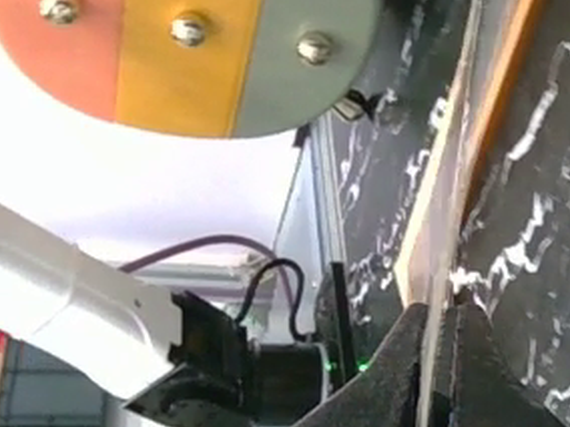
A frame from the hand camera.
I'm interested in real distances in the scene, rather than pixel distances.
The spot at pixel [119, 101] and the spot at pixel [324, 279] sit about 0.220 m from each other.
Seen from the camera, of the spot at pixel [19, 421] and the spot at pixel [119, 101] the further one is the spot at pixel [19, 421].
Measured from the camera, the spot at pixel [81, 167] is 0.924 m away.
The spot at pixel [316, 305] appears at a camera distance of 0.749 m.
